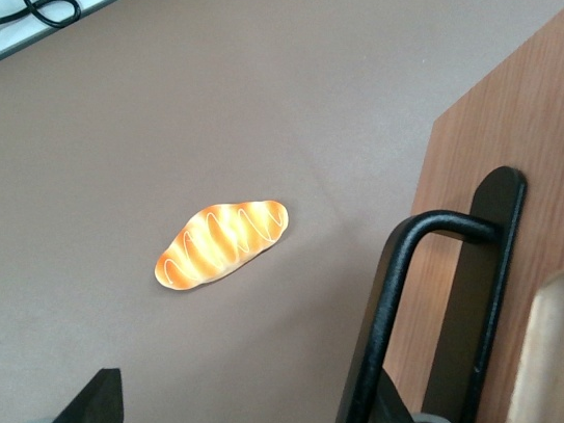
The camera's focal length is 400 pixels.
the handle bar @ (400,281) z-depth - 13cm.
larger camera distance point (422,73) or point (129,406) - Point (422,73).
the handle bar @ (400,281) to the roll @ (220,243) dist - 28cm.
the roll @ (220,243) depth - 39cm.
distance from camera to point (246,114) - 42cm.
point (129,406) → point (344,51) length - 42cm.
